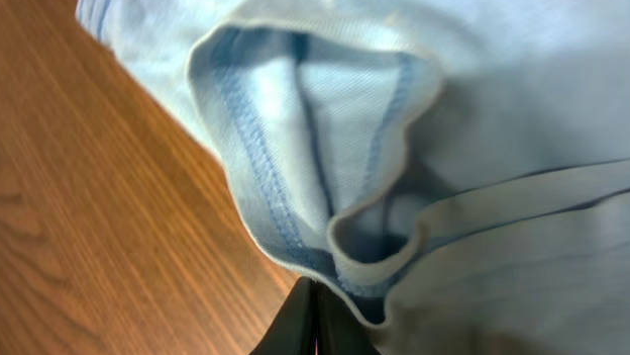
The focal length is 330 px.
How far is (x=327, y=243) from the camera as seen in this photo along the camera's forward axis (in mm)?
98

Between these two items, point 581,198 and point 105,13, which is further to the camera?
point 105,13

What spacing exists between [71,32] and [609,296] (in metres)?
0.236

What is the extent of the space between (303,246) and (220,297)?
0.046 meters

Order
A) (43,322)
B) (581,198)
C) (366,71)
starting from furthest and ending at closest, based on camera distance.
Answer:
(43,322)
(366,71)
(581,198)

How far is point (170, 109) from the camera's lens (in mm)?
133

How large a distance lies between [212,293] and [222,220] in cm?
2.9

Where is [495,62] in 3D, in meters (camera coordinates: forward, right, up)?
(0.083, 0.046, 0.030)

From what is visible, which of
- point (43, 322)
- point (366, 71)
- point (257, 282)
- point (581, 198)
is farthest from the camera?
point (43, 322)

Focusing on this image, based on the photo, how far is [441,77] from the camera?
8.7 cm

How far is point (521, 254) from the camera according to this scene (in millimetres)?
78

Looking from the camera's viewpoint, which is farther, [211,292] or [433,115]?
[211,292]

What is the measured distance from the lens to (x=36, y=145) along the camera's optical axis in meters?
0.176

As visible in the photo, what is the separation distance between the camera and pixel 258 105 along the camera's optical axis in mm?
105

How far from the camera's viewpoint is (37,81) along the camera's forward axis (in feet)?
0.582

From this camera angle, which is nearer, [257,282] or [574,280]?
[574,280]

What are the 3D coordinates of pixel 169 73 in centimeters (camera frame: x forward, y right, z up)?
(12.6, -5.7, 4.0)

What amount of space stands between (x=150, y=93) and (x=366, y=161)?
0.098 m

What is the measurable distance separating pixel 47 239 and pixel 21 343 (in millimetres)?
61

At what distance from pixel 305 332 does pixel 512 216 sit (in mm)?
57

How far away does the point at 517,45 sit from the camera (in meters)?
0.081

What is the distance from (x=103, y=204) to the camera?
0.153 metres

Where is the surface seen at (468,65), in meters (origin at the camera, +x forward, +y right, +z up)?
(0.085, 0.041, 0.030)
